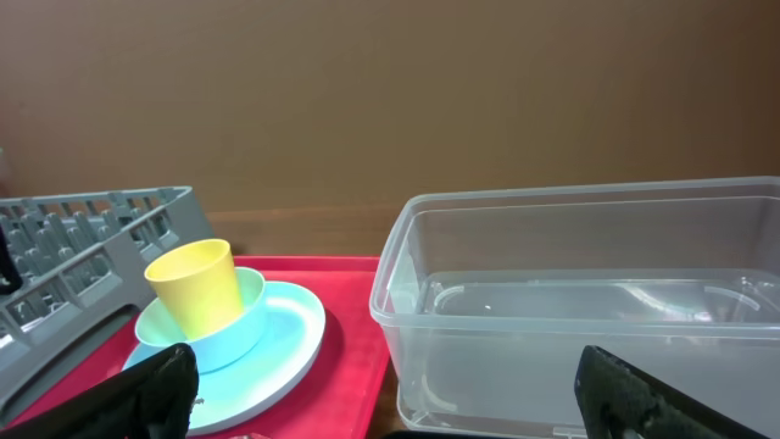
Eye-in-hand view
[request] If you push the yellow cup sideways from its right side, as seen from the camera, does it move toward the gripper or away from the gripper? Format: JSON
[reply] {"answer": "away from the gripper"}
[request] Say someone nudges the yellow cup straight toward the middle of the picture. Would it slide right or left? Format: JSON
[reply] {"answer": "right"}
